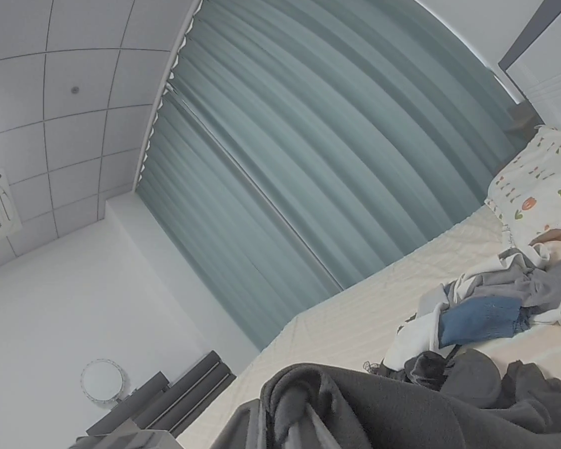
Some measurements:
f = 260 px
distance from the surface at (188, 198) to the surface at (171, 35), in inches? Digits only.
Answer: 64.7
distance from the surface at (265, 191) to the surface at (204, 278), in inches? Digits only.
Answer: 62.8
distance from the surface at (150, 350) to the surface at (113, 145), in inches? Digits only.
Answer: 94.8
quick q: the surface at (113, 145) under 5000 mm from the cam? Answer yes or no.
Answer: Yes.
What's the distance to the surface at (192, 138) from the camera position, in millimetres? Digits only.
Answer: 2438
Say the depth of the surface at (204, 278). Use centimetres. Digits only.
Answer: 315.5
